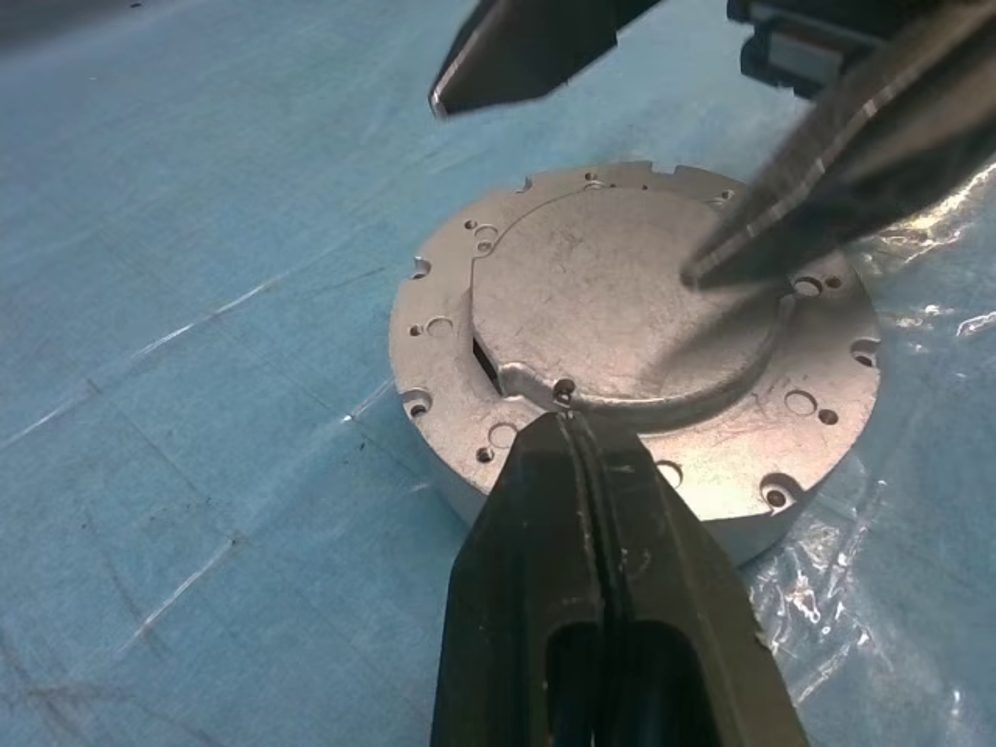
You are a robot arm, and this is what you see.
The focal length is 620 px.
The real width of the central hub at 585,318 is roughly 0.057 metres.
